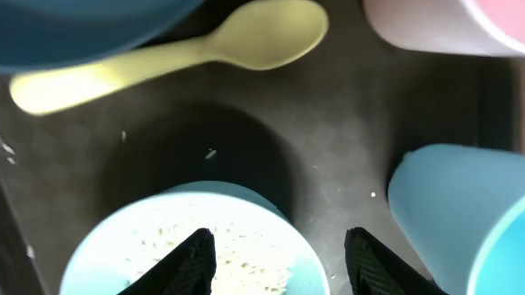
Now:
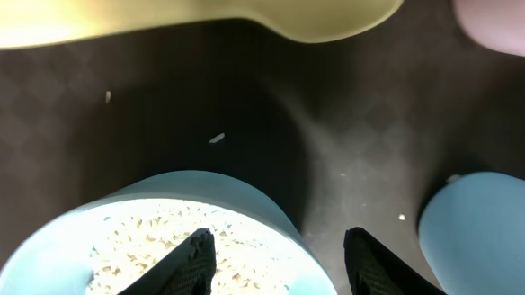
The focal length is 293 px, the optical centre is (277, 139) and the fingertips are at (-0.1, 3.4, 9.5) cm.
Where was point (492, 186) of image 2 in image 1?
[439, 156]
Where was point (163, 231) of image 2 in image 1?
[179, 236]
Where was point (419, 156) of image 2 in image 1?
[374, 142]
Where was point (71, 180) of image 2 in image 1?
[102, 204]
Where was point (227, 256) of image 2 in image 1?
[235, 249]
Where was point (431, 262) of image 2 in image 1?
[402, 226]
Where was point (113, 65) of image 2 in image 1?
[125, 111]
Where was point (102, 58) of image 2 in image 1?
[117, 107]
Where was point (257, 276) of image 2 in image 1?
[262, 263]
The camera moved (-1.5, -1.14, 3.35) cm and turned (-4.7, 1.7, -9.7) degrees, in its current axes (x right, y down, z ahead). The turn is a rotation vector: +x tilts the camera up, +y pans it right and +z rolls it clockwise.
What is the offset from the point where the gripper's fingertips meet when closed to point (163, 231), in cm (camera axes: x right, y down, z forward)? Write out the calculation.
Match in image 1: (179, 236)
Lens distortion: small
Without the rotation = (179, 236) rotated by (4.7, -1.7, 9.7) degrees = (159, 193)
Shift in y = 193 - 231 = -38 px
Pixels from centre = 193 - 139 = 54 px
Depth = (focal length · move down - pixels from centre · move ahead) / shift = (293 · (-1.14) - 54 · 3.35) / (-38) = (-334.02 - 180.9) / (-38) = -514.92 / (-38) = 13.6 cm
Right of the camera = (x - centre x) · depth / focal length = (163 - 277) · 13.6 / 293 = -5.3 cm
Down from the camera = (y - centre y) · depth / focal length = (231 - 139) · 13.6 / 293 = 4.3 cm
From the fingertips = (right, down, depth) - fingertips = (-5.3, 4.3, 13.6) - (-0.1, 3.4, 9.5) = (-5.2, 0.9, 4.1) cm
Between the fingers? no
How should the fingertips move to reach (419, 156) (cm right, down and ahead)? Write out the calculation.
Match in image 1: (374, 142)
Lens distortion: small
Without the rotation = (374, 142) rotated by (4.7, -1.7, 9.7) degrees = (365, 134)
Shift in x = 365 - 419 = -54 px
Pixels from centre = 365 - 277 = 88 px
Depth = (focal length · move right - pixels from centre · move ahead) / shift = (293 · (-1.5) - 88 · 3.35) / (-54) = (-439.5 - 294.8) / (-54) = -734.3 / (-54) = 13.6 cm
Right of the camera = (x - centre x) · depth / focal length = (419 - 277) · 13.6 / 293 = 6.6 cm
Down from the camera = (y - centre y) · depth / focal length = (156 - 139) · 13.6 / 293 = 0.8 cm
From the fingertips = (right, down, depth) - fingertips = (6.6, 0.8, 13.6) - (-0.1, 3.4, 9.5) = (6.7, -2.6, 4.1) cm
Between the fingers? no
